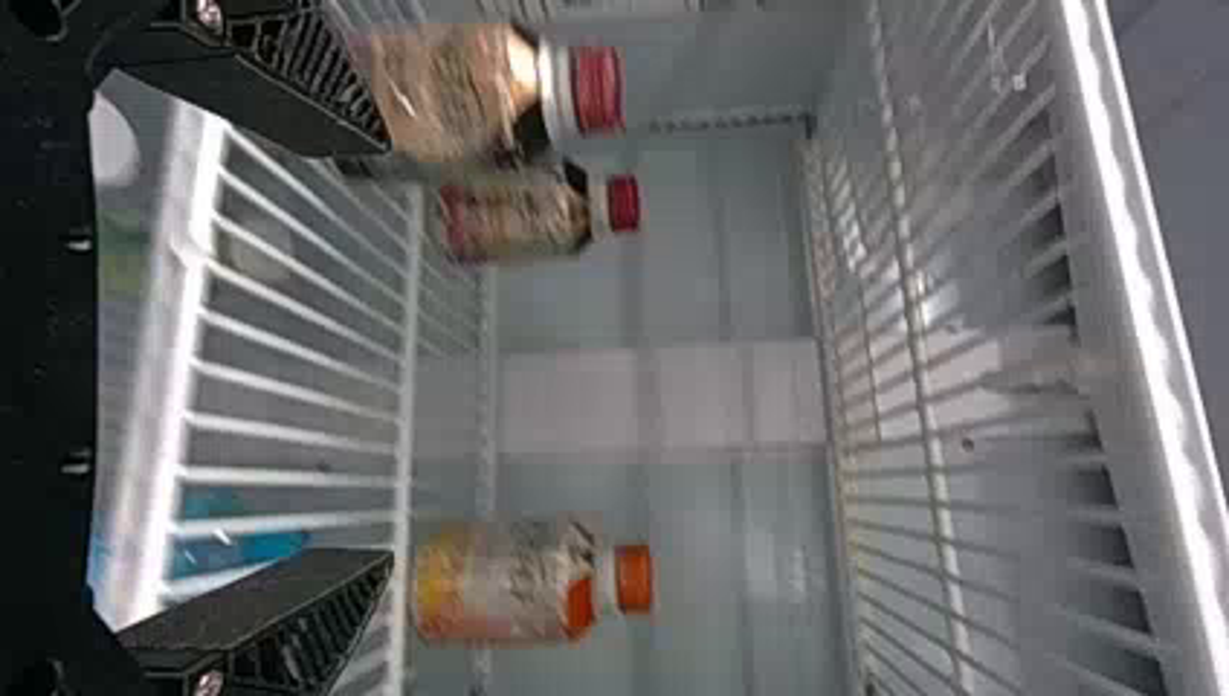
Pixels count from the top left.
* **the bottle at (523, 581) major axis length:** 12.7 centimetres
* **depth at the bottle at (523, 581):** 32.5 centimetres
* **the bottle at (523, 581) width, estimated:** 6.2 centimetres
